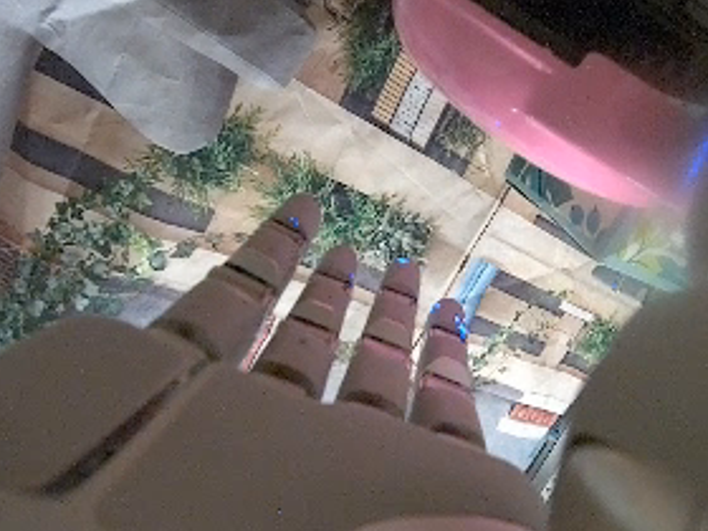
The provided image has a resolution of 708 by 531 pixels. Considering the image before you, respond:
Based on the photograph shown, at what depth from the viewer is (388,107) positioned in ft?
2.19

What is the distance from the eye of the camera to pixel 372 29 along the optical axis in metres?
0.62

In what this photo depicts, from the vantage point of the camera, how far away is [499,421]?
41.53 inches

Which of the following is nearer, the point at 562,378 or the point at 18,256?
the point at 18,256

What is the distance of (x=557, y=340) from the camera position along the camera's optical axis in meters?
1.00

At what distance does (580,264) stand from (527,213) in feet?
0.59

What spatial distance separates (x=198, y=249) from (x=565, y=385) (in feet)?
2.53

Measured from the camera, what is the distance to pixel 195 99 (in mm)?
595

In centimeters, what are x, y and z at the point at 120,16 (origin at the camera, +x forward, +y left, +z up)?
(57.1, 22.1, 22.2)

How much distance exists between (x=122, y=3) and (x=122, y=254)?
0.23 meters

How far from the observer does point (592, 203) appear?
12.06 inches

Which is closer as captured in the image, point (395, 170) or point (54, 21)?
point (54, 21)

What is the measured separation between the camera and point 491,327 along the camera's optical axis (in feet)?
2.99

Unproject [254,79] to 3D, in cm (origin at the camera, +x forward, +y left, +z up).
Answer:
(59.9, 10.0, 17.8)

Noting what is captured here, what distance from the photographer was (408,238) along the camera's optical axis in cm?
76.9

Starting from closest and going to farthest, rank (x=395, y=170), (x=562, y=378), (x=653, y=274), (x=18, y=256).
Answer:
(x=653, y=274) < (x=18, y=256) < (x=395, y=170) < (x=562, y=378)

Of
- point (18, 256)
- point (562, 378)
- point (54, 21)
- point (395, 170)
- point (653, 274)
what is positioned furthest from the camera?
point (562, 378)

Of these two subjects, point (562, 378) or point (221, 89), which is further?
point (562, 378)

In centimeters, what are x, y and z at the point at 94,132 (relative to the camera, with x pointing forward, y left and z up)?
(59.4, 25.4, 12.3)

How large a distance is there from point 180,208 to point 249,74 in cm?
15.2

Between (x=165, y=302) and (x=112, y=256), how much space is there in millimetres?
82

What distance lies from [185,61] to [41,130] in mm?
151

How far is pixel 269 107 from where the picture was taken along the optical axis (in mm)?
616
